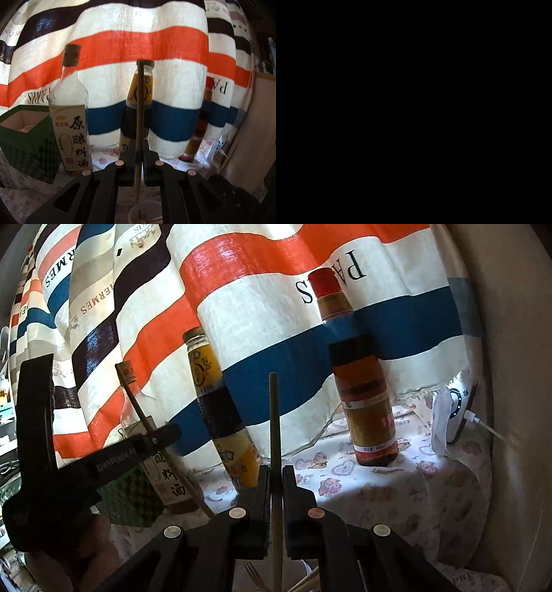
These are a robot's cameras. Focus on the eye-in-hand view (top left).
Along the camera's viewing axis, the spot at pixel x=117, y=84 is 18.7 cm out.
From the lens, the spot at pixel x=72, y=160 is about 16.3 cm away.
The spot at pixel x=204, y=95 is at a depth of 23.4 cm.
